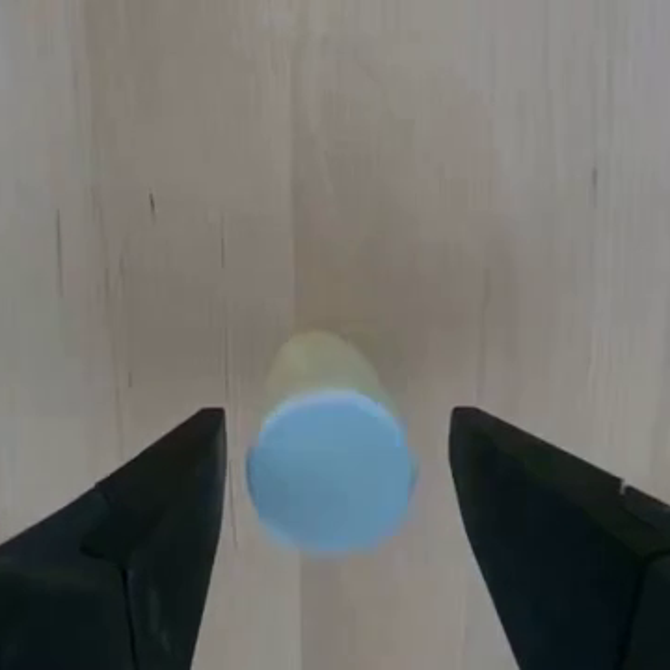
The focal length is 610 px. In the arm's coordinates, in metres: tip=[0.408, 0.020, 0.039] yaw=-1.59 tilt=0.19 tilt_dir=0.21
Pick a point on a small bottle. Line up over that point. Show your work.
Small bottle: at (328, 456)
Going straight down, the gripper lands at: (344, 438)
Gap right in the image ≈ -0.004 m
Gap up in the image ≈ 0.001 m
Image right, in the arm's axes = (cos(yaw), sin(yaw)) = (cos(-1.59), sin(-1.59)) = (-0.019, -1.000)
Image up, in the arm's axes = (-sin(yaw), cos(yaw)) = (1.000, -0.019)
Move = gap right × image right + gap up × image up = -0.004 × (-0.019, -1.000) + 0.001 × (1.000, -0.019) = (0.001, 0.004) m
Goal = tip + move = (0.408, 0.020) + (0.001, 0.004) = (0.409, 0.024) m
Length of the move = √(0.001² + 0.004²) = 0.004 m
Lined up before moving (within 0.02 m)? 0.004 < 0.02, so yes
